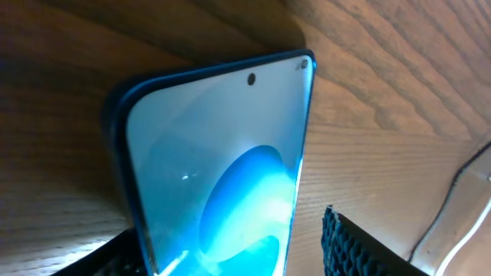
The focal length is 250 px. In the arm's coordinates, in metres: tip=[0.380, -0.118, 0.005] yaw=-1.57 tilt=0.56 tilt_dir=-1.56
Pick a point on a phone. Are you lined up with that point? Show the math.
Phone: at (205, 125)
Where the gripper would land: (243, 224)
Gap right in the image ≈ -0.013 m
Gap up in the image ≈ 0.044 m
Image right, in the arm's axes = (cos(yaw), sin(yaw)) = (cos(-1.57), sin(-1.57)) = (0.001, -1.000)
Image up, in the arm's axes = (-sin(yaw), cos(yaw)) = (1.000, 0.001)
Move = gap right · image right + gap up · image up = -0.013 · (0.001, -1.000) + 0.044 · (1.000, 0.001) = (0.044, 0.013) m
Target = tip + move = (0.380, -0.118) + (0.044, 0.013) = (0.424, -0.105) m
Length of the move = √(0.044² + 0.013²) = 0.046 m
Lined up (within 0.02 m)? 0.046 ≥ 0.02, so no
